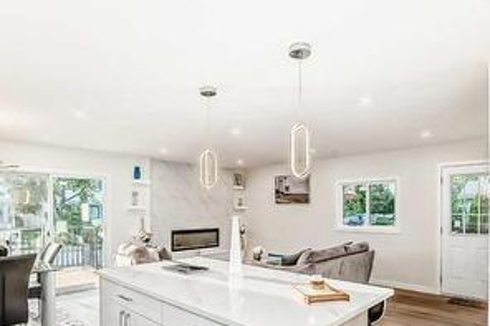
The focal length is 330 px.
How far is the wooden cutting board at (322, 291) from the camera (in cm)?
169.7
